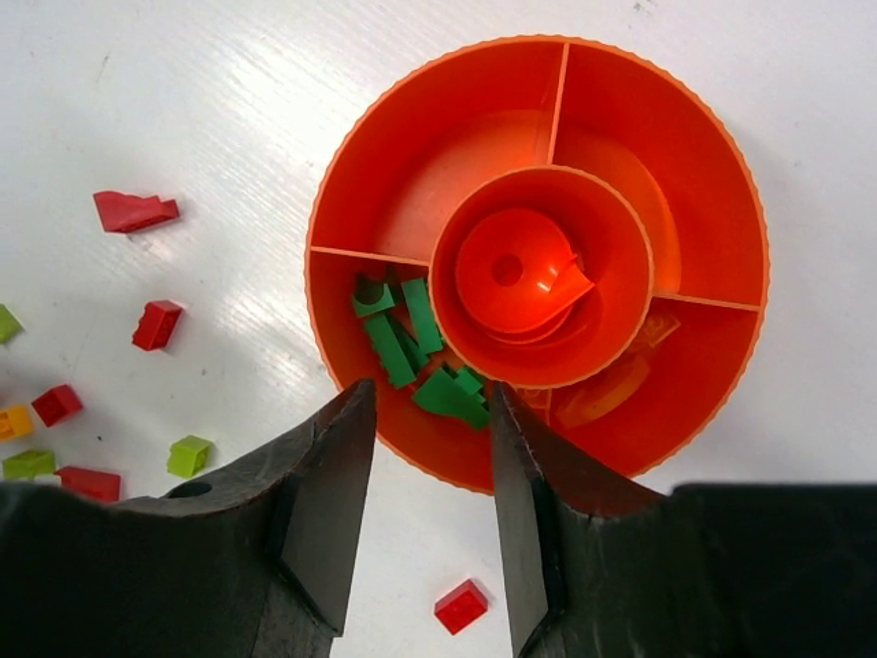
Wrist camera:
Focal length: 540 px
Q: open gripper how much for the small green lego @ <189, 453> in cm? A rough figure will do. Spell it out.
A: Two centimetres.
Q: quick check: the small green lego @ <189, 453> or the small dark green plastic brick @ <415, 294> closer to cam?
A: The small dark green plastic brick.
